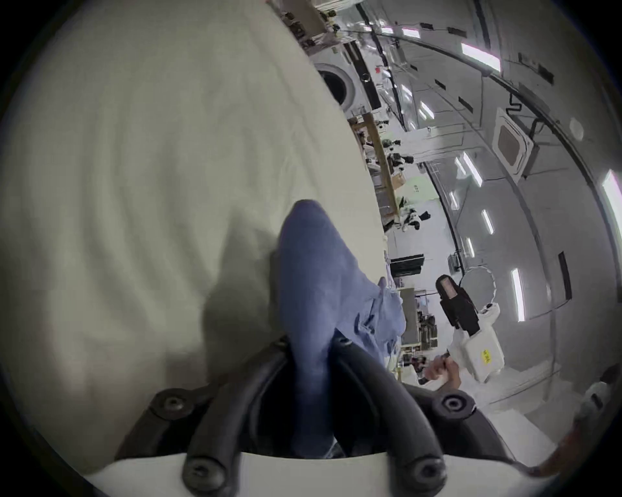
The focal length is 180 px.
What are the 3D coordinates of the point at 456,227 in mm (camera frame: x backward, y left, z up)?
(-6463, -6386, 944)

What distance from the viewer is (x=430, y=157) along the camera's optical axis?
5.578 meters

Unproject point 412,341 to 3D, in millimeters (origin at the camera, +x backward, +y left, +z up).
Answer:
(-3075, -2057, -1884)

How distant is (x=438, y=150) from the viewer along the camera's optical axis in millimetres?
5213

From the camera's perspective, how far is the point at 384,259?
33.38 inches

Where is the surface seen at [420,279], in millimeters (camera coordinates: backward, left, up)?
(-5695, -3812, -1053)

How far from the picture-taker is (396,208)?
2.211 meters

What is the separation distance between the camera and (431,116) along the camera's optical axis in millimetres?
5029

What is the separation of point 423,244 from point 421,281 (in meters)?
1.305

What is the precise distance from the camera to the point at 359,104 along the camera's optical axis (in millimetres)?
1067

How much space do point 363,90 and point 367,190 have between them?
0.903 m

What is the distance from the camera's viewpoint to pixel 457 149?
16.121 ft

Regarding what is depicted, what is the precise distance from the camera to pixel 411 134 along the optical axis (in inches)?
208.32

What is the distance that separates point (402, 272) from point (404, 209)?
2.402 metres

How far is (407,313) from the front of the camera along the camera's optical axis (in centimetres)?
318.9

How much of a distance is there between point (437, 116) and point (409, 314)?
7.736 metres
